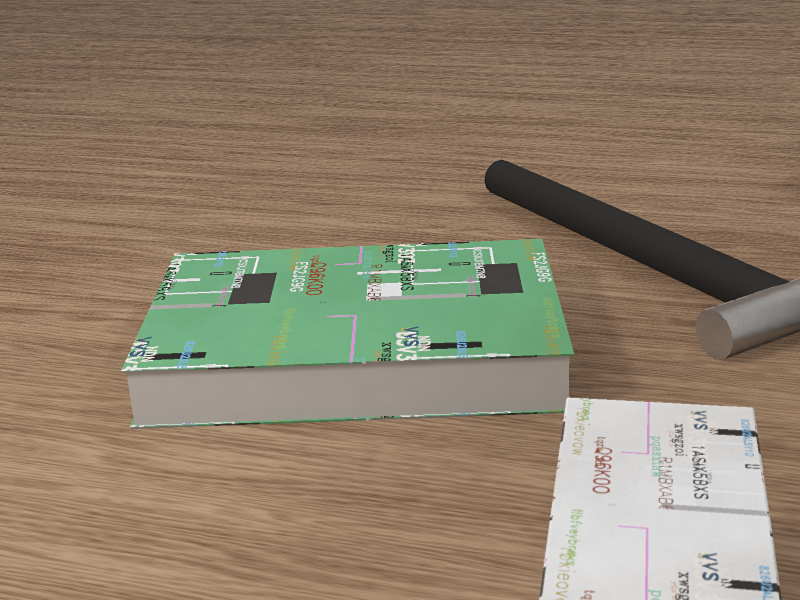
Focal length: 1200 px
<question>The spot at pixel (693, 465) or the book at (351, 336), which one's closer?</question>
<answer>The spot at pixel (693, 465)</answer>
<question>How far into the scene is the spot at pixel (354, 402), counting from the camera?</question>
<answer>573 mm</answer>
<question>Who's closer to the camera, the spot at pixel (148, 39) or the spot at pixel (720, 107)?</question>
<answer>The spot at pixel (720, 107)</answer>
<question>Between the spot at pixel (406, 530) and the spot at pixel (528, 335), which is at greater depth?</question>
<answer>The spot at pixel (528, 335)</answer>
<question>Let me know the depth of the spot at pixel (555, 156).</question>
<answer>928 mm</answer>
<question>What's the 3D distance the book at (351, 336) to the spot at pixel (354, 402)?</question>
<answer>34 mm</answer>
